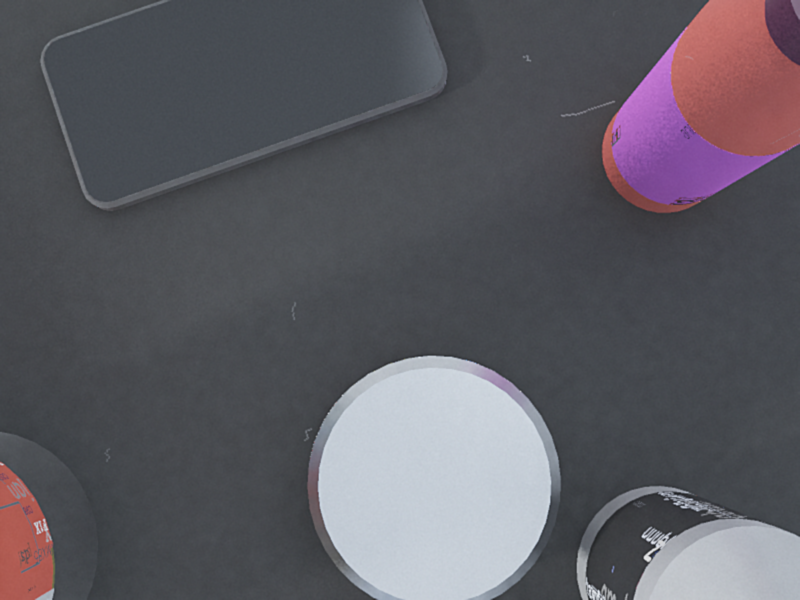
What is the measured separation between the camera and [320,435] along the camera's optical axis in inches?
11.39

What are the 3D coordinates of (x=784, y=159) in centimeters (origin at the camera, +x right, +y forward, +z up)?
(14.8, 33.1, 5.4)

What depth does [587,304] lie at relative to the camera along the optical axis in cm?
32.5

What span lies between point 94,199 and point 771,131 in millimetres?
232

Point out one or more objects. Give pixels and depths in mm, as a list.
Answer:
- phone (229,85): 325 mm

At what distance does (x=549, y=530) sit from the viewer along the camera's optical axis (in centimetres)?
28.6

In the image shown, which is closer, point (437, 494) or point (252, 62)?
point (437, 494)

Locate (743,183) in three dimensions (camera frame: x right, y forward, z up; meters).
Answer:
(0.131, 0.330, 0.045)

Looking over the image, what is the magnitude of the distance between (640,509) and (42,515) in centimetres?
19.6

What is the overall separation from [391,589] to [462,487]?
4.0 centimetres

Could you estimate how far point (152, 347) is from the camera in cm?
32.4

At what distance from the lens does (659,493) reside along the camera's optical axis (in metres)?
0.301

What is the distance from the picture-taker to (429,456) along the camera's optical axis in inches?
11.25

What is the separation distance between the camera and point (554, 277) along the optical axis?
1.071 ft

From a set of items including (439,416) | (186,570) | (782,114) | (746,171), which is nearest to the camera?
(782,114)

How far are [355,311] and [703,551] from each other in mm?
150

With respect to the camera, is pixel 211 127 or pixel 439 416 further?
pixel 211 127

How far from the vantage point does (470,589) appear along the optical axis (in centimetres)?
28.2
